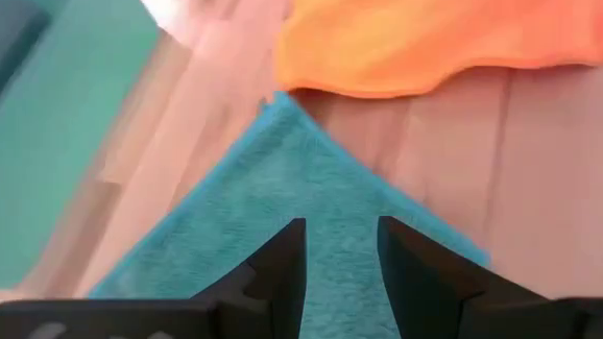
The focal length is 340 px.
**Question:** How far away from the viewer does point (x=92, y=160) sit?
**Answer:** 25.9 centimetres

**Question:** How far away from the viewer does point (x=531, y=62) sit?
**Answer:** 15.4 centimetres

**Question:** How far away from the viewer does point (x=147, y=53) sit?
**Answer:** 29.0 centimetres

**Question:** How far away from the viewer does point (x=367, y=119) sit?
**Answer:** 18.8 centimetres

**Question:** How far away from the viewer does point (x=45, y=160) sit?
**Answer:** 23.0 centimetres

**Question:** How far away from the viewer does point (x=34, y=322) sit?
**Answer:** 3.6 centimetres

